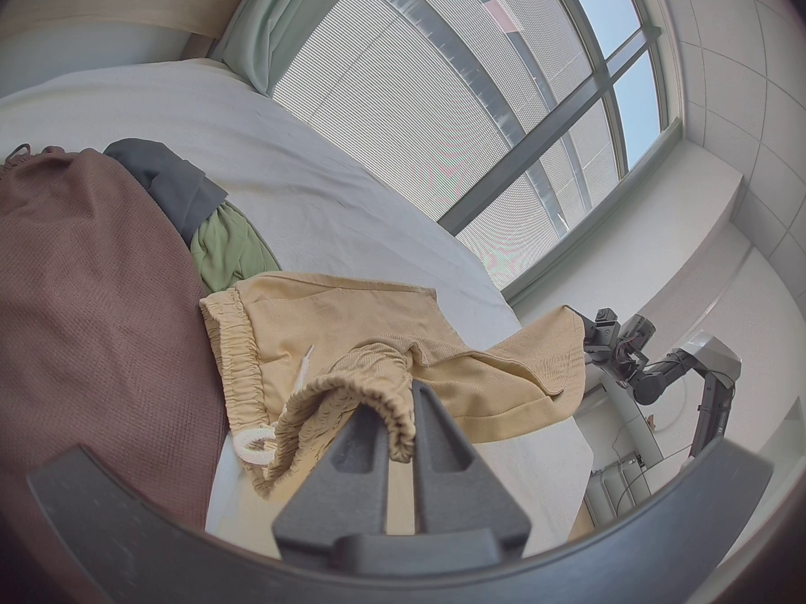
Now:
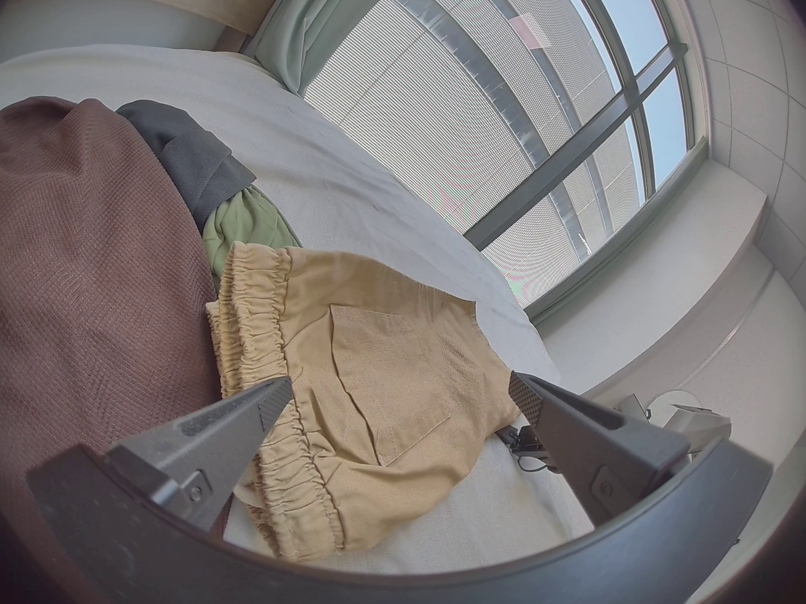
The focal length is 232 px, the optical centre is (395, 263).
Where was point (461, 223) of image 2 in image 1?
[439, 206]
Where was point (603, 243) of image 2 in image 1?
[580, 220]
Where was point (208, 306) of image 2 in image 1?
[200, 301]
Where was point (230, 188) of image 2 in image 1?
[208, 208]
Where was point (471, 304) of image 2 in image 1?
[433, 292]
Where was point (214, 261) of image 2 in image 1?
[201, 269]
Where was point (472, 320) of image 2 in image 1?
[433, 307]
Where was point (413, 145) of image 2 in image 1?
[383, 136]
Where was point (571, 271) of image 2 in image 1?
[546, 252]
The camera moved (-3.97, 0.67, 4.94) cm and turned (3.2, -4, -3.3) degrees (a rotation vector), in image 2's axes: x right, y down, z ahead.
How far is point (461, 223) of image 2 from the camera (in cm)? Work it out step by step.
Same point in image 1: (439, 206)
Lens distortion: small
Without the rotation = (439, 206) rotated by (-3.2, 4, 3.3) degrees = (458, 222)
Disparity in x = 458 - 461 = -3 px, too small to triangulate
Depth by eye ~ 148.3 cm
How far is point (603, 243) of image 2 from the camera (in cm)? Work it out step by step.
Same point in image 1: (580, 220)
Lens distortion: too large to triangulate
Depth by eye ~ 159.7 cm
